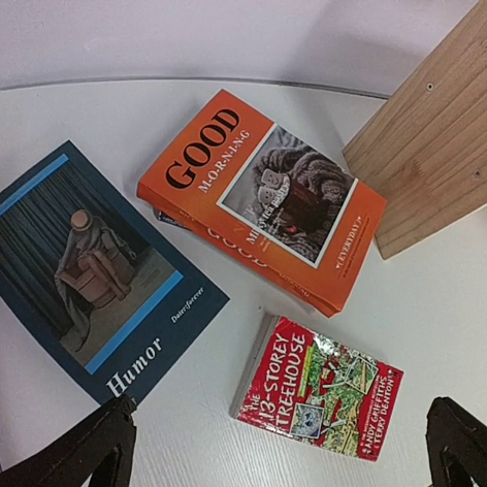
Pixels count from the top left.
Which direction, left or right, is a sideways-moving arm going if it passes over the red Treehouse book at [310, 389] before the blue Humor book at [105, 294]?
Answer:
Left.
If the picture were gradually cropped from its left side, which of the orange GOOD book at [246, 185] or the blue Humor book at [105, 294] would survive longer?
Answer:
The orange GOOD book.
